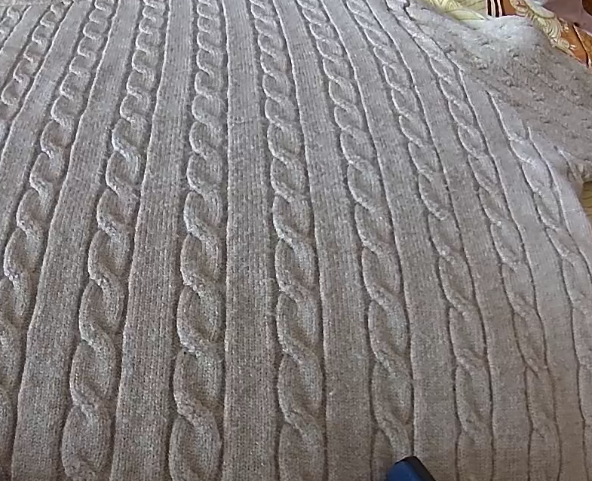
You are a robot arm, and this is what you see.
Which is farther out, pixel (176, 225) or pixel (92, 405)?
Pixel (176, 225)
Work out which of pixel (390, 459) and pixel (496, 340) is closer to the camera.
Pixel (390, 459)
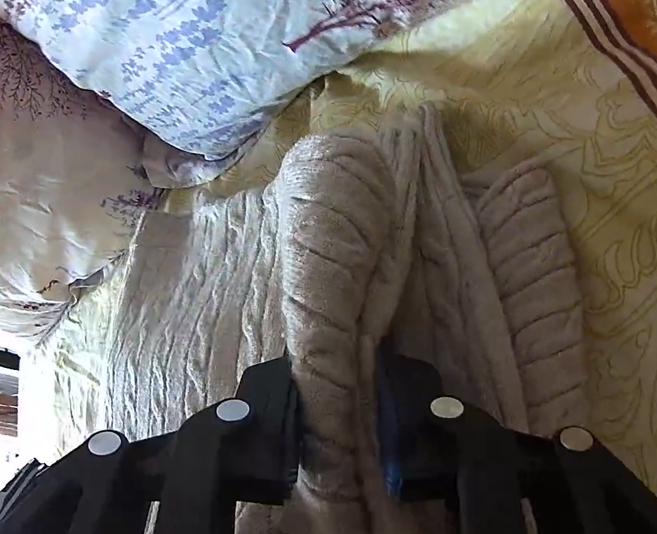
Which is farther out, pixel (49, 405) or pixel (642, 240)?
Pixel (49, 405)
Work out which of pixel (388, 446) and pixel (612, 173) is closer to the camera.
Pixel (388, 446)
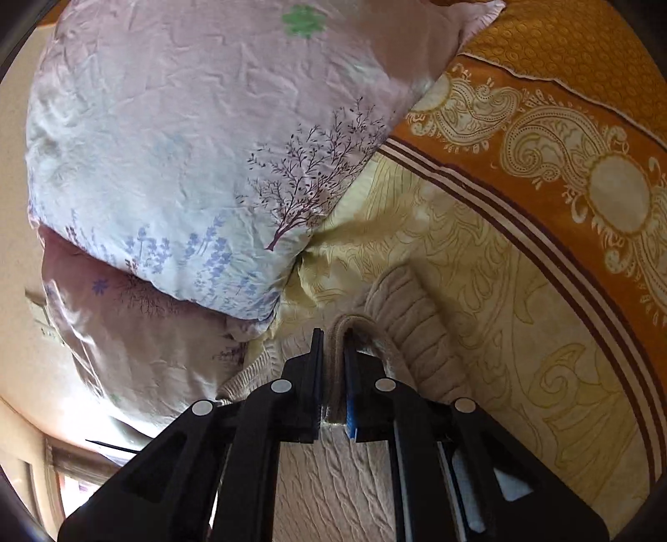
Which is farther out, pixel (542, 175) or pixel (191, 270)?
Pixel (191, 270)
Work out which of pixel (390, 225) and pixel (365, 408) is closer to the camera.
Pixel (365, 408)
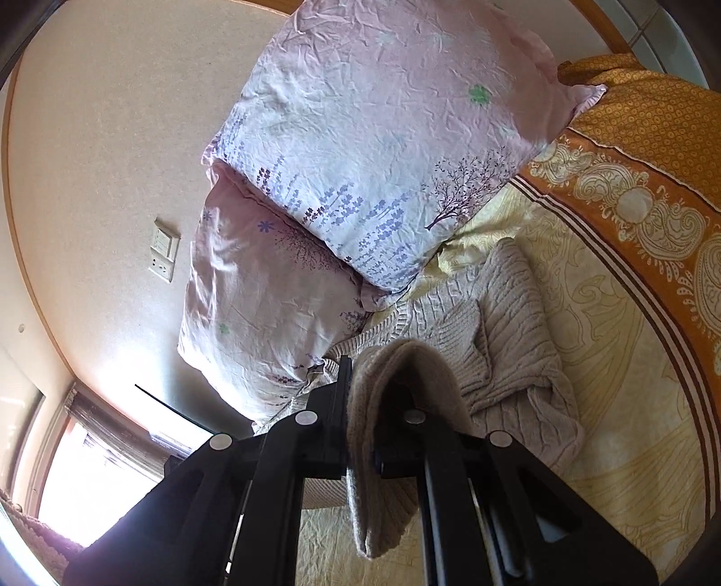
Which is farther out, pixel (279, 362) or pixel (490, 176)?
Pixel (279, 362)
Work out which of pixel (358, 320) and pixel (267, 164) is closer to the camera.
Pixel (267, 164)
